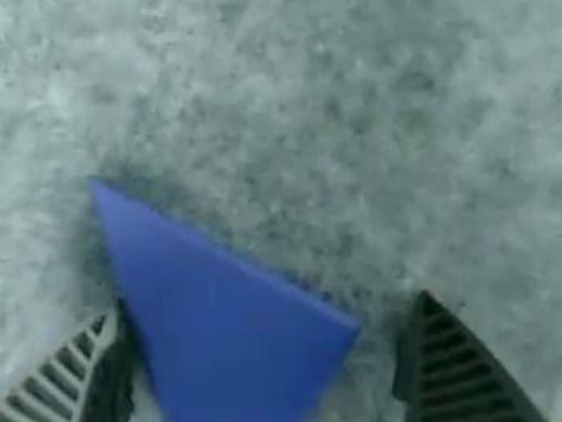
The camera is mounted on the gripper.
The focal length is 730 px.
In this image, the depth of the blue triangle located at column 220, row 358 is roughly 0.11 m.
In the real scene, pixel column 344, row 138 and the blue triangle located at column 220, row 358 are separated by 0.04 m, point to point.
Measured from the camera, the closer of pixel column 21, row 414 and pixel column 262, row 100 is pixel column 21, row 414.
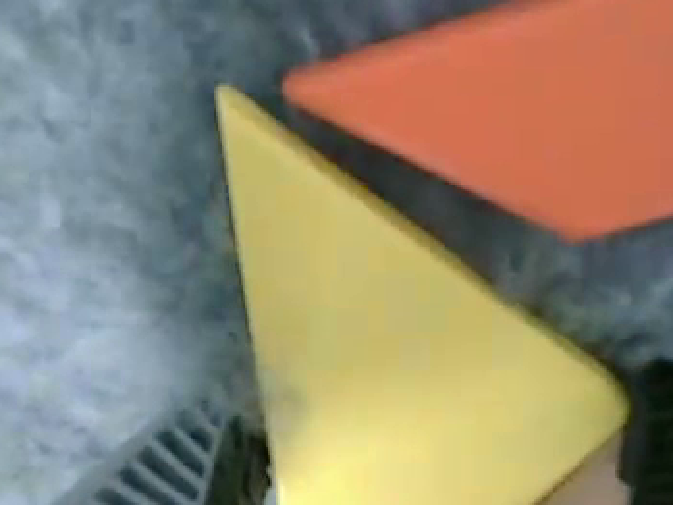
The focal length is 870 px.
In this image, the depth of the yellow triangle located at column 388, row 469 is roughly 0.11 m.
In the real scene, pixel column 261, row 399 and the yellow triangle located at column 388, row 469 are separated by 0.02 m, point to point.
